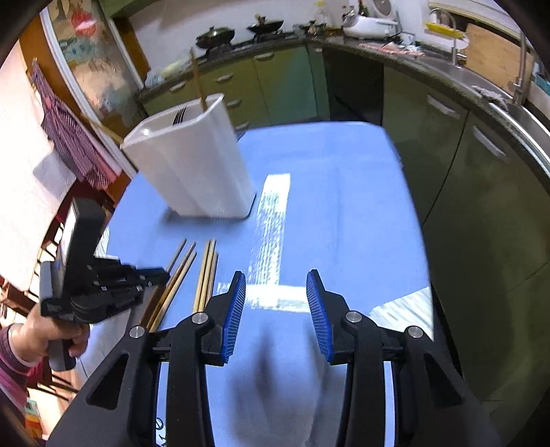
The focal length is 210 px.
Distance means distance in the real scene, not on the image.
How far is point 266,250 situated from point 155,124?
0.23 meters

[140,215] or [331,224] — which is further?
[140,215]

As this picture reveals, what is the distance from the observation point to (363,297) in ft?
0.65

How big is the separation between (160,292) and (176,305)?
35 mm

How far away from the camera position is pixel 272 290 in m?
0.23

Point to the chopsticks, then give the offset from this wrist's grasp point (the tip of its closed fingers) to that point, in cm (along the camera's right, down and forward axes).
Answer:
(204, 275), offset (-8.8, 2.6, 12.7)

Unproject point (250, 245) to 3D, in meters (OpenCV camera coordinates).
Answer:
(-0.029, 0.023, 0.267)

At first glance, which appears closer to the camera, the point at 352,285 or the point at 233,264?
the point at 352,285

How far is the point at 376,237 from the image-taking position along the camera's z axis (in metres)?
0.23

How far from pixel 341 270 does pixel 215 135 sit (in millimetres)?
194

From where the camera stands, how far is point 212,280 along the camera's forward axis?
0.25m

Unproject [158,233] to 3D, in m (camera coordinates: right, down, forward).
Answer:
(-0.194, 0.011, 0.321)

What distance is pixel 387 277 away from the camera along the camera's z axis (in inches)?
7.95

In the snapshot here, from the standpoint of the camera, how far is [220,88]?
126.2 cm

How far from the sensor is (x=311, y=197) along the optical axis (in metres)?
0.29

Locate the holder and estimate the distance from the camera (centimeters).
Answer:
(193,164), 21.5 centimeters

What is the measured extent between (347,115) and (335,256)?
1.14 m

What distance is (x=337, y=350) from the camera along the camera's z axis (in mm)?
64

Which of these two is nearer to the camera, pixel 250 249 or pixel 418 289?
pixel 418 289

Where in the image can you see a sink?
[508, 100]
